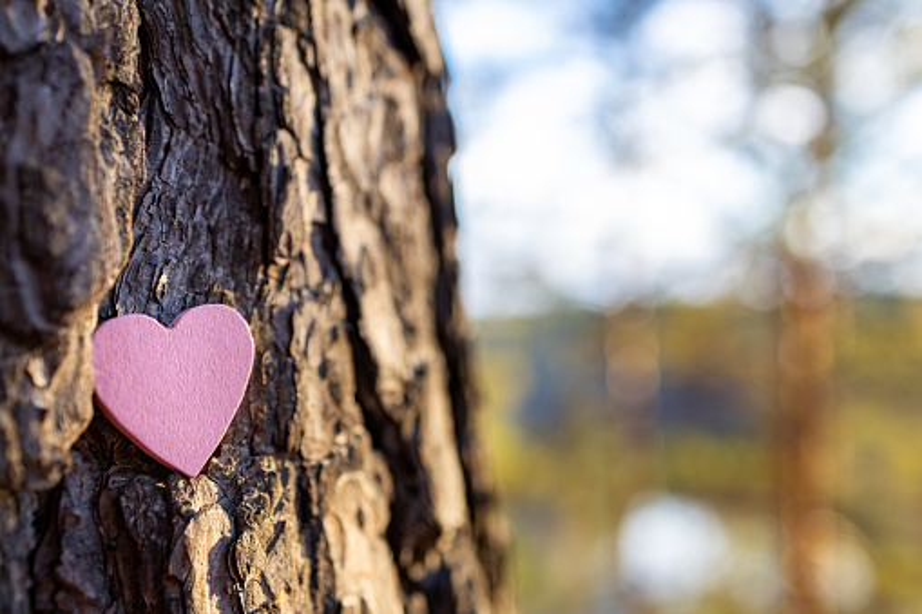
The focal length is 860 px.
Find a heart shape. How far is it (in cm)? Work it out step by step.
Pixel: (174, 381)
Edge pixels: (124, 431), (238, 314)
Size in pixels = √((238 − 124)² + (431 − 314)²) = 163 px
Actual size ≈ 5.0 cm
Distance = focal length × actual size / size in pixels = 860 × 5.0 / 163 = 26.4 cm
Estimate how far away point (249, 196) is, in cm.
29.4
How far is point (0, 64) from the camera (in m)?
0.219
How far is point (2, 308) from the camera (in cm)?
21.5
